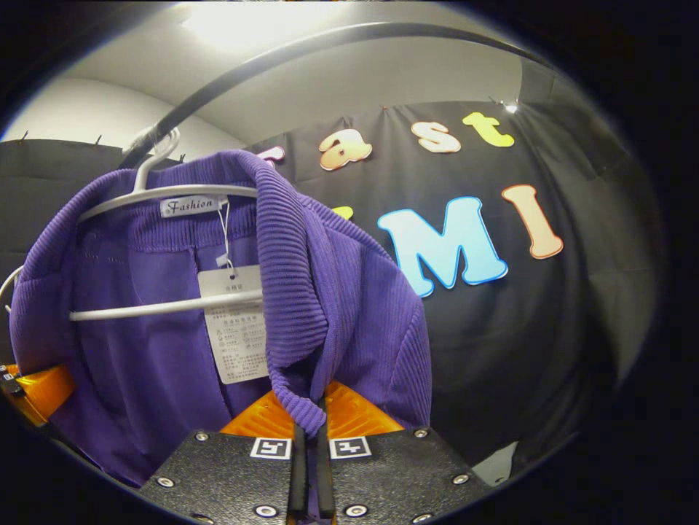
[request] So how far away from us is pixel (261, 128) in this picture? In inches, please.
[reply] around 82.5 in
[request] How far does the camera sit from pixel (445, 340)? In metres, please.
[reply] around 0.579 m
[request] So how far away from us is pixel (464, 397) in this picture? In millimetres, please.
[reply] around 509 mm
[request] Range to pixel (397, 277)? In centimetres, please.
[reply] around 15.9 cm
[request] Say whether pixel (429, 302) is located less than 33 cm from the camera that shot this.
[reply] no
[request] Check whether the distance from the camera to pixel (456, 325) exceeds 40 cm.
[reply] yes
